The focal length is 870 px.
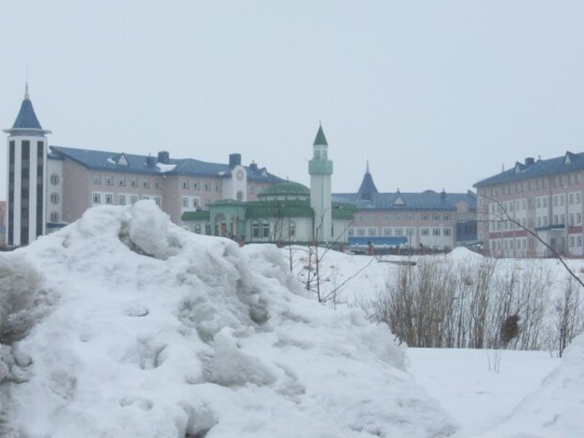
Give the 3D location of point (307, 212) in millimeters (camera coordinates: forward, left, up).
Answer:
(57461, -1051, 463)

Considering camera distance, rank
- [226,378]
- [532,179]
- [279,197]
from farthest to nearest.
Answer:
[532,179] > [279,197] > [226,378]

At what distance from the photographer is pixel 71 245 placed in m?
5.41

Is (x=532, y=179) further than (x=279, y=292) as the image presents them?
Yes

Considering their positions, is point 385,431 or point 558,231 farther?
point 558,231

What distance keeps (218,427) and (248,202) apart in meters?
57.3

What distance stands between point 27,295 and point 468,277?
1476 centimetres

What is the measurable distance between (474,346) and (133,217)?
12.2 metres

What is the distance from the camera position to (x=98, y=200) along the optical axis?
75.0 metres

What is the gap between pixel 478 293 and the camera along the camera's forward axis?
57.0 ft

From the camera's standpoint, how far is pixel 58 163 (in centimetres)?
7472

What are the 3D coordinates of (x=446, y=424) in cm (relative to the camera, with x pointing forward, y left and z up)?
(474, -85, -113)

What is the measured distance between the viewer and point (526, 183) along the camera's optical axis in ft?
252

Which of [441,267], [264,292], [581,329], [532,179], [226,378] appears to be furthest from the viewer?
[532,179]

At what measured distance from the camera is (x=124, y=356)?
4.37 metres

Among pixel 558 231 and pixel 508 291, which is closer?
pixel 508 291

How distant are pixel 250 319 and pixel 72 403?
147 centimetres

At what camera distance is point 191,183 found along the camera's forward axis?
79132mm

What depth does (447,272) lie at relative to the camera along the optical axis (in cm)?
1831

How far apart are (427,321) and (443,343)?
539mm

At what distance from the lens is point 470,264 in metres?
20.8

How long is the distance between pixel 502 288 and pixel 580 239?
53095 millimetres

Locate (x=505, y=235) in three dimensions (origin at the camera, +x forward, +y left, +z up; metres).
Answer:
(73.87, -18.30, -1.40)
